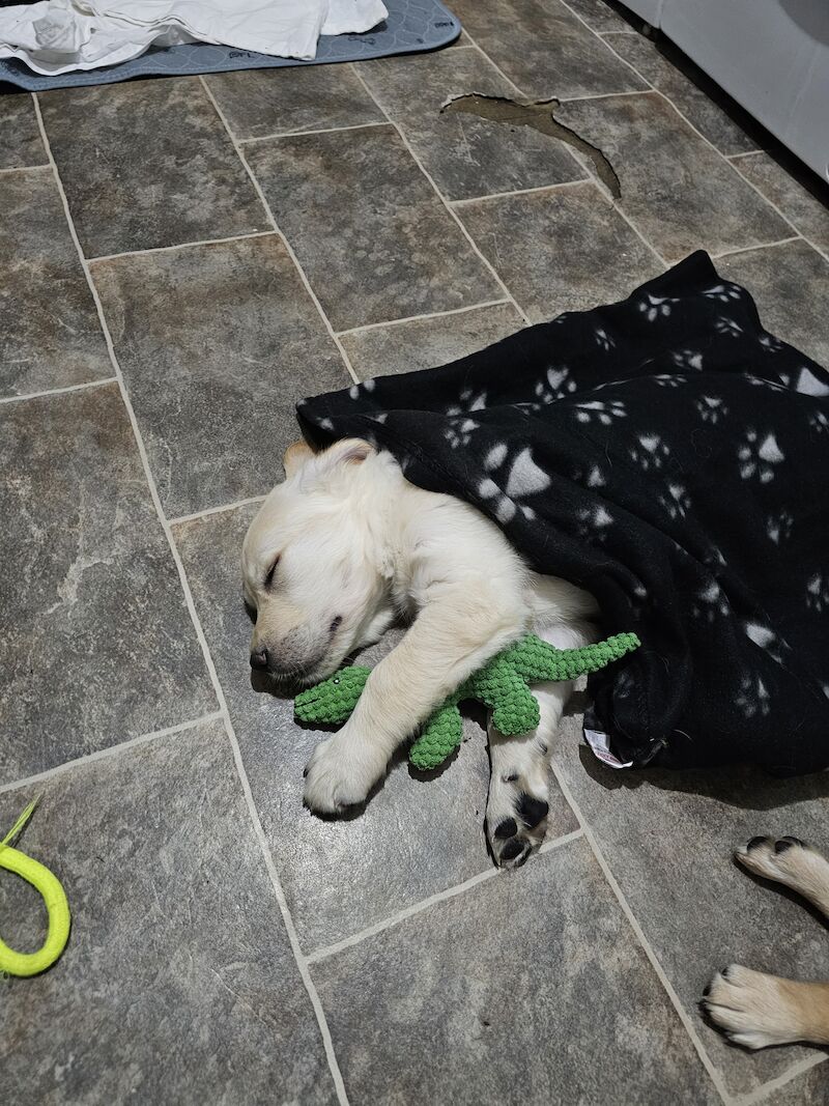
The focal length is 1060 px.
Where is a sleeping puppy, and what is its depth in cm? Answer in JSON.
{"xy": [421, 578], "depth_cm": 67.7}
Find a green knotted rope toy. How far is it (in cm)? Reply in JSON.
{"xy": [480, 687], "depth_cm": 67.5}
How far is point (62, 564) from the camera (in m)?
0.745
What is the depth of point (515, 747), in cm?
67.5
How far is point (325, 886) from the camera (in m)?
0.637
